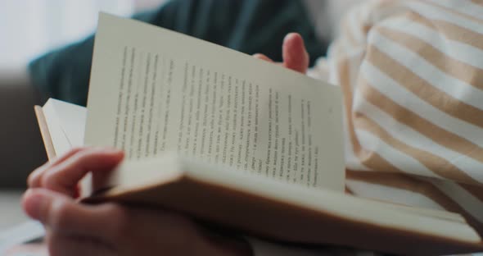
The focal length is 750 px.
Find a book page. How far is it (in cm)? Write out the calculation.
Position in the image: (210, 105)
Endpoints: (92, 70), (340, 144)
Size in the image = √((340 − 92)² + (144 − 70)²) = 259 px
Real size ≈ 19.5 cm
Depth = focal length × real size / size in the image = 750 × 19.5 / 259 = 56.5 cm
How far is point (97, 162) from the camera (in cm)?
47.0
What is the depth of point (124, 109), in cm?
53.0
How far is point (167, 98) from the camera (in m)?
0.548
